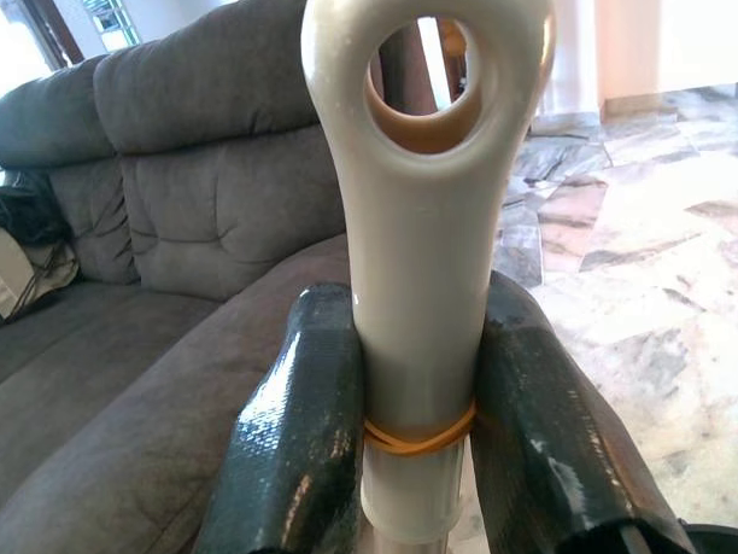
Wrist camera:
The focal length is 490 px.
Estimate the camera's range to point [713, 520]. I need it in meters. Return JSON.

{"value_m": 0.812}

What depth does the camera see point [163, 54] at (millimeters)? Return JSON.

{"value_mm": 904}

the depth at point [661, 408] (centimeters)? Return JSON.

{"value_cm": 100.9}

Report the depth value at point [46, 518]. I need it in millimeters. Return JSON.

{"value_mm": 500}

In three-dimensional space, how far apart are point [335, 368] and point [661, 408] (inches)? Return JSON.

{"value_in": 45.4}

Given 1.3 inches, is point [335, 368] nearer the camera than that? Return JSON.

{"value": false}

